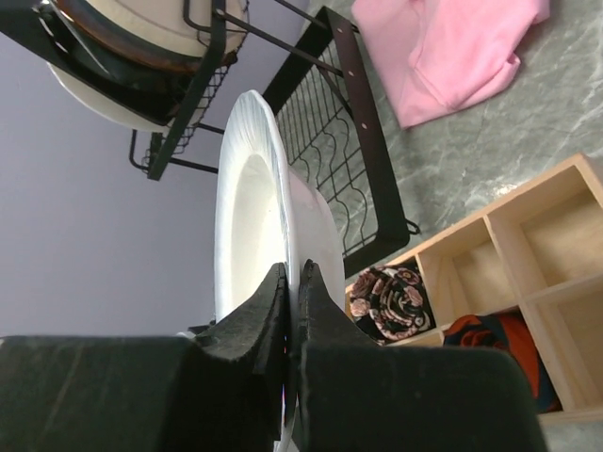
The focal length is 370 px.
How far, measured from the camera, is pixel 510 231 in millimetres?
309

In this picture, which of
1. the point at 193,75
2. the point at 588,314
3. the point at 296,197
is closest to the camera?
the point at 296,197

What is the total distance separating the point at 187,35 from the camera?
37.5cm

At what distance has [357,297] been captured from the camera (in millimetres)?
391

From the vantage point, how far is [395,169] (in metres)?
0.474

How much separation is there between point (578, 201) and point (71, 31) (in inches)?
19.88

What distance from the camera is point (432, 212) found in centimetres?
41.4

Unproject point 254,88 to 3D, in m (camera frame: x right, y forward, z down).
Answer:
(-0.118, 0.810, -0.298)

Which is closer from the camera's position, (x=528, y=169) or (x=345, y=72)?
(x=528, y=169)

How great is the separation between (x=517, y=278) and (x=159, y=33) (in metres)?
0.390

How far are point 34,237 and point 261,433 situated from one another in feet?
2.608

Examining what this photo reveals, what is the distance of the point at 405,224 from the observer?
0.404 metres

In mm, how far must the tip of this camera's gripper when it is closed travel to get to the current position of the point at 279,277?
28

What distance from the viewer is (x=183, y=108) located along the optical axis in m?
0.445

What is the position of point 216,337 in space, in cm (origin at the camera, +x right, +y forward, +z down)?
(-1.8, 7.3, 2.3)

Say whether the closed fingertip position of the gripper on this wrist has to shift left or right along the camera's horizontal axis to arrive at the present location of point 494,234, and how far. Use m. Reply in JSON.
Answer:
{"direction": "right", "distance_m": 0.153}

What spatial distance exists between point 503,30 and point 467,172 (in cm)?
13.9

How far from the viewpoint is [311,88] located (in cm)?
66.4

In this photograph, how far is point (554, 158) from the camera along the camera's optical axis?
0.315 m

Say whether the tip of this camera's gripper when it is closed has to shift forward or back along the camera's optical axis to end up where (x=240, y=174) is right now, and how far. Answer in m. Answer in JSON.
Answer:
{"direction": "forward", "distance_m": 0.085}

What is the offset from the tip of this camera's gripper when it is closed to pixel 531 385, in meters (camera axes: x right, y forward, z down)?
(0.155, 0.096, 0.090)

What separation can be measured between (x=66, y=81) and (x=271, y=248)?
14.15 inches

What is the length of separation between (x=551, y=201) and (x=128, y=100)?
17.36 inches

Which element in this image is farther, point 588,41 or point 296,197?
point 588,41

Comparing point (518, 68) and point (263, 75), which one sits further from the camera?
point (263, 75)

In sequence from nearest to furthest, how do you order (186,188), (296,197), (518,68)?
(296,197)
(518,68)
(186,188)

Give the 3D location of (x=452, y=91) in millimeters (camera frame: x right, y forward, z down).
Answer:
(154, 393, -141)
